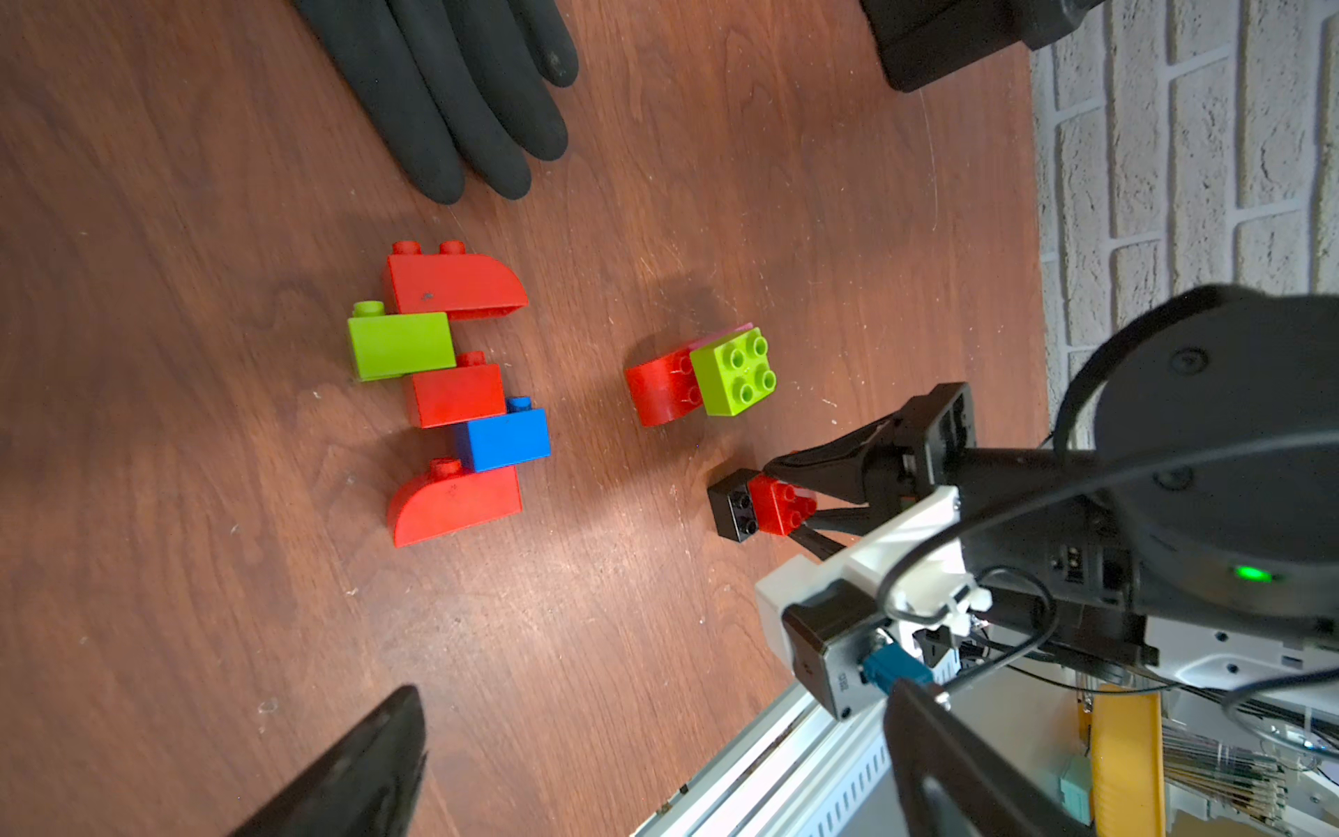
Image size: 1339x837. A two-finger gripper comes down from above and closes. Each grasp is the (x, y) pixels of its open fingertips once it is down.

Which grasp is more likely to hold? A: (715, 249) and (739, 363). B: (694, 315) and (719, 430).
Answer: B

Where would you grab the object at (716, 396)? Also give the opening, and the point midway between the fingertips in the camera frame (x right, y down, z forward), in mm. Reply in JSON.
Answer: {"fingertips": [[710, 315], [712, 429]], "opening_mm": 56, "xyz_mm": [27, -27, 246]}

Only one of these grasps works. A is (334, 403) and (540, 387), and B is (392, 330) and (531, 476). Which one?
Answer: A

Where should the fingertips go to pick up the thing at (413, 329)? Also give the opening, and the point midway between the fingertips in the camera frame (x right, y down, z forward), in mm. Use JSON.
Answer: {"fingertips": [[328, 405], [536, 373]], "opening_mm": 81, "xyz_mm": [-90, -16, 197]}

